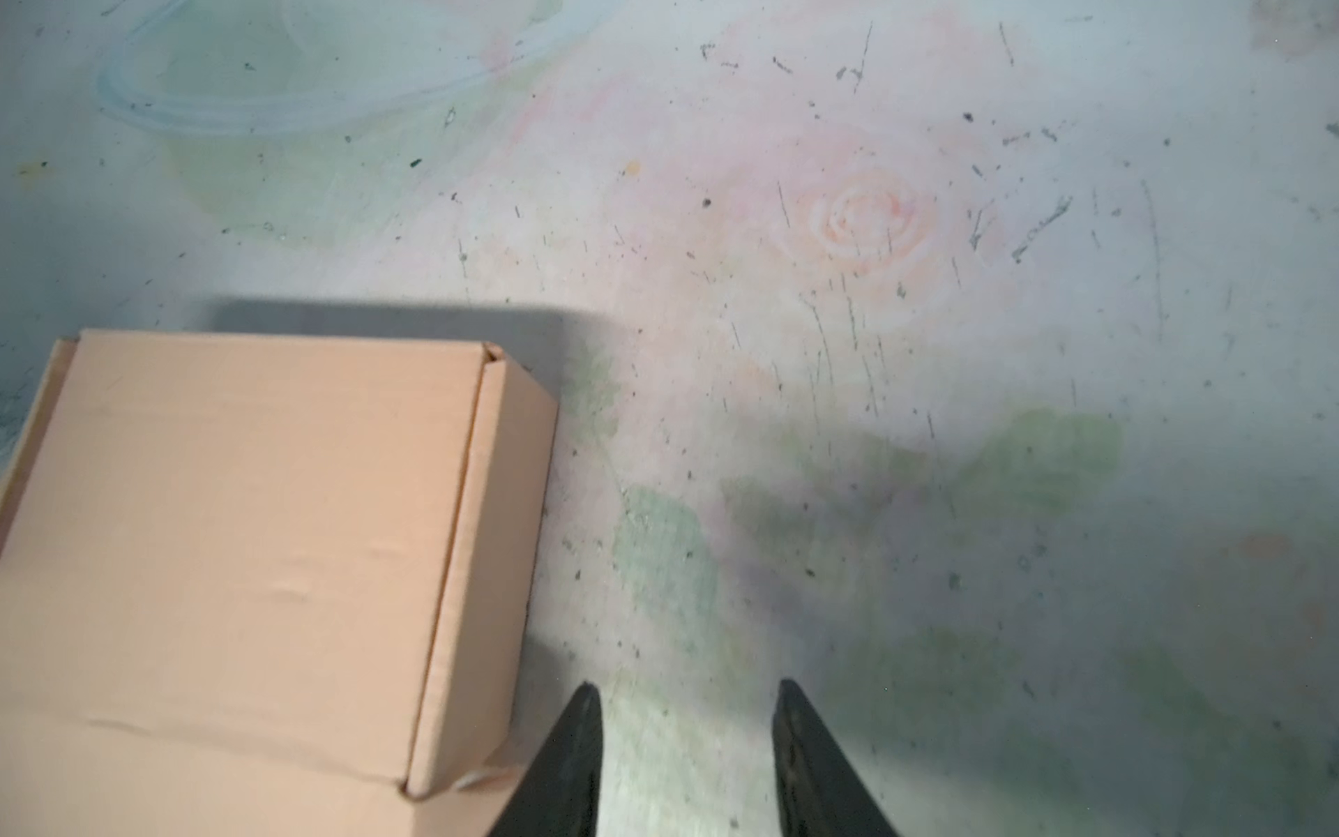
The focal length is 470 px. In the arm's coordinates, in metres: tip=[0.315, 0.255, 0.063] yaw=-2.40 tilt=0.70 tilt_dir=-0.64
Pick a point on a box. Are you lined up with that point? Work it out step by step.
Box: pixel (272, 507)
Going straight down, the gripper lands at: (703, 652)
Offset right in the picture ≈ -0.112 m
Offset up in the picture ≈ 0.039 m
Picture right, in the arm's axes = (cos(yaw), sin(yaw)) = (cos(-2.40), sin(-2.40)) = (-0.737, -0.675)
Picture up, in the arm's axes = (-sin(yaw), cos(yaw)) = (0.675, -0.737)
Move = offset right × picture right + offset up × picture up = -0.112 × (-0.737, -0.675) + 0.039 × (0.675, -0.737) = (0.109, 0.047) m
New position = tip + move = (0.315, 0.255) + (0.109, 0.047) = (0.424, 0.302) m
Length of the move = √(0.109² + 0.047²) = 0.119 m
Lined up (within 0.02 m)? 0.119 ≥ 0.02, so no
